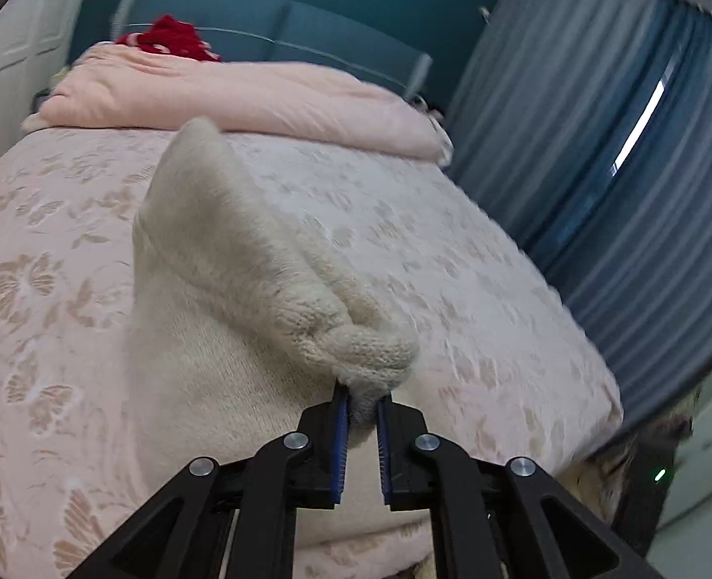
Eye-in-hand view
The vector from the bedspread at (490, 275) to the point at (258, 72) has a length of 1166 mm.
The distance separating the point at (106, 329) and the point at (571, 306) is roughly 1646 mm.
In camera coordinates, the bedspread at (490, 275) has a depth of 794 mm.
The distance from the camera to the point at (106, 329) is 277 mm.
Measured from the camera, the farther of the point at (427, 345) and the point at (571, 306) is the point at (571, 306).
